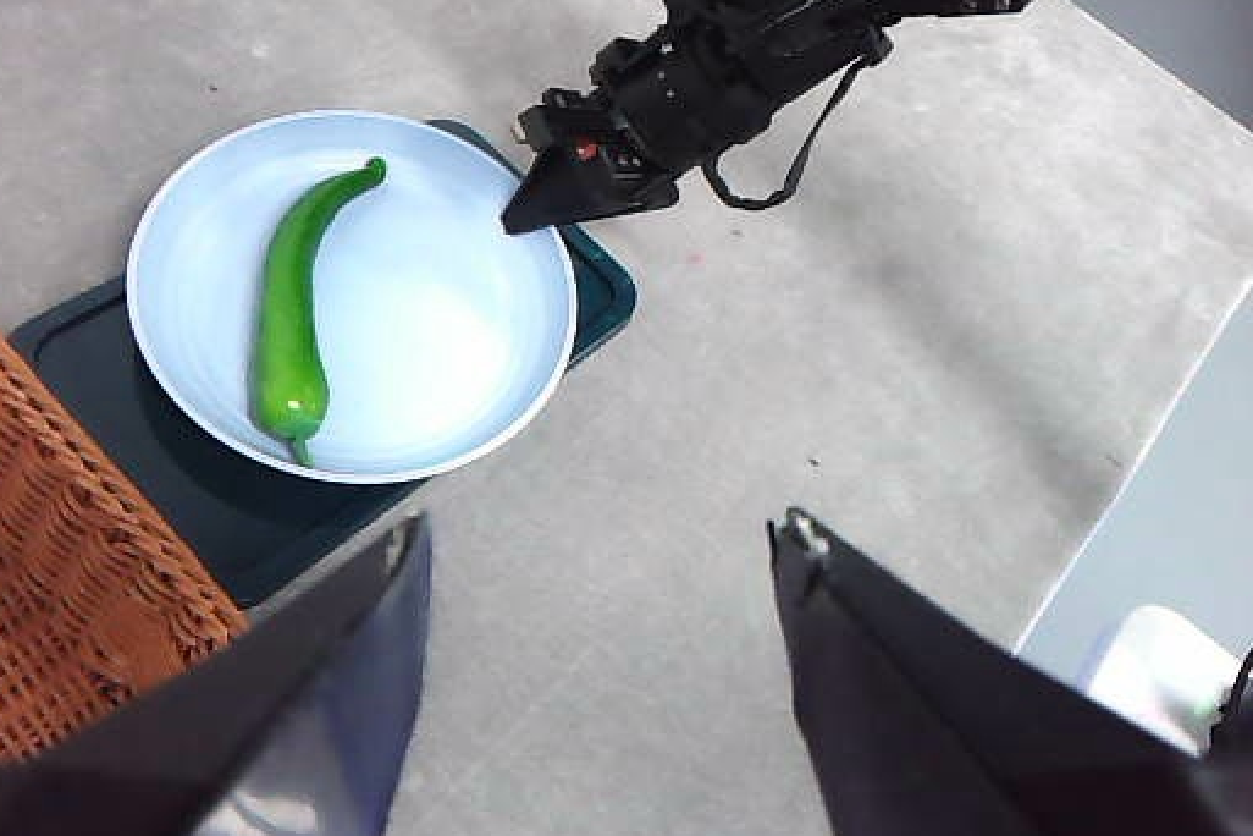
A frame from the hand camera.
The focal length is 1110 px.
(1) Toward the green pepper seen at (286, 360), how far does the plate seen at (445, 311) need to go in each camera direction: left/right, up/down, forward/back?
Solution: Left 59 mm; down 22 mm; back 67 mm
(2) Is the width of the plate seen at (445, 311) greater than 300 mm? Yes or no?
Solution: No
